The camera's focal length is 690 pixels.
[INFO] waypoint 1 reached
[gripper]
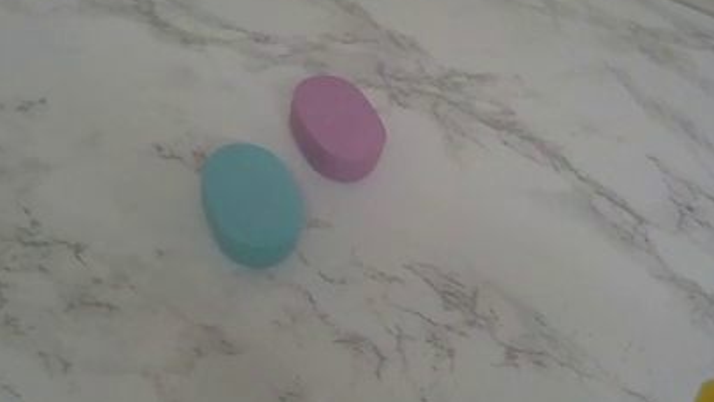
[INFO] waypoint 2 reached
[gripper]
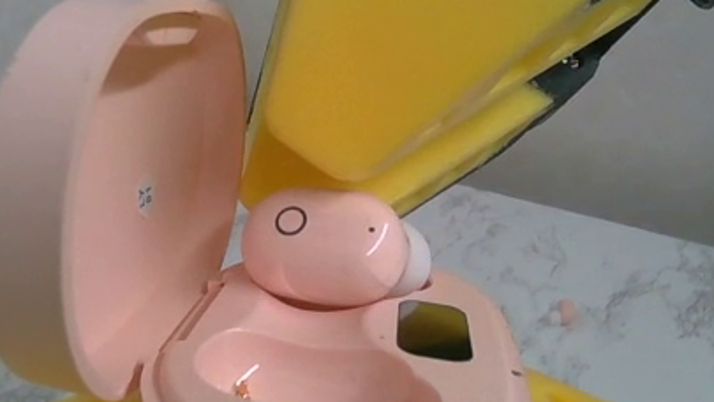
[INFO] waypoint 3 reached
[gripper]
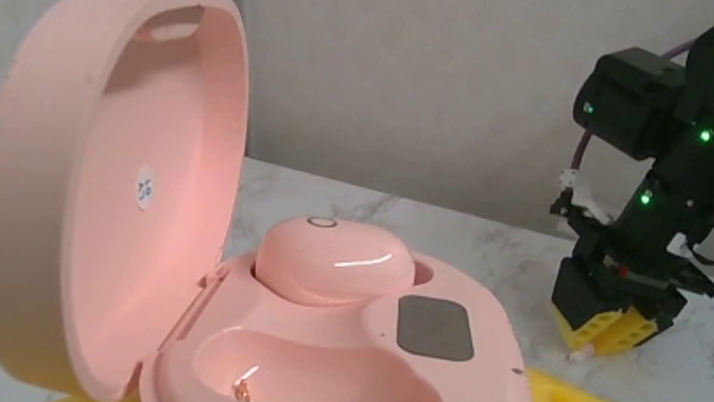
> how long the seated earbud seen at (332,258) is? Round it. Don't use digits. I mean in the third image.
two centimetres
